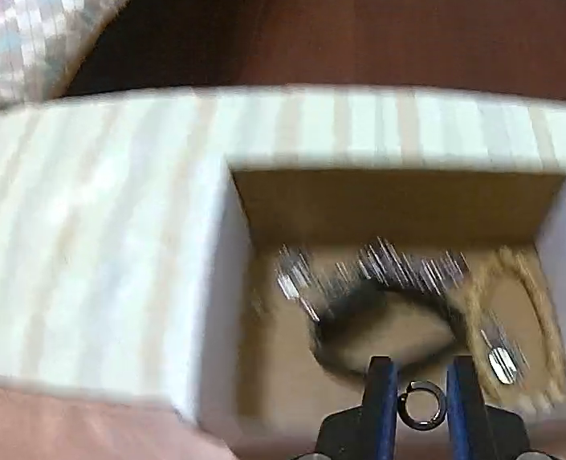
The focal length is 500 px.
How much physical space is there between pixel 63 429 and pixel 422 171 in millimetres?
234

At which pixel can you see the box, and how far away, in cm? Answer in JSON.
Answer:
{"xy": [222, 307], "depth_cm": 22.0}

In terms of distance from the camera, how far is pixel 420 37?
1.105 metres

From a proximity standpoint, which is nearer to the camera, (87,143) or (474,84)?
(87,143)

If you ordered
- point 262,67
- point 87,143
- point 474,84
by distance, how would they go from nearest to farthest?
point 87,143
point 474,84
point 262,67

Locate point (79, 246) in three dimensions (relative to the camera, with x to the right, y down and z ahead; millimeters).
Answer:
(-134, 10, 302)

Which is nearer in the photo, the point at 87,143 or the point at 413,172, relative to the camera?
the point at 413,172

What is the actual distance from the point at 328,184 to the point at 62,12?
1.458ft

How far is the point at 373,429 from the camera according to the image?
0.086 meters

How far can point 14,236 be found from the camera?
1.027 feet

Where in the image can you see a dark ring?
(421,405)

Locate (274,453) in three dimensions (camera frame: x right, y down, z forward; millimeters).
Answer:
(-8, 106, 221)

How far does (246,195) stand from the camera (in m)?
0.247

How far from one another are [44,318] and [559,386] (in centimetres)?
29.6

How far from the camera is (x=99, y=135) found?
0.355 m

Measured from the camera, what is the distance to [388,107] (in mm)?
339

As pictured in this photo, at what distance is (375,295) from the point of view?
238mm

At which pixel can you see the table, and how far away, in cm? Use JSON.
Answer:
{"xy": [94, 195], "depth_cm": 32.3}

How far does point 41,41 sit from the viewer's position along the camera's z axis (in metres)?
0.464

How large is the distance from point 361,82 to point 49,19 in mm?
706
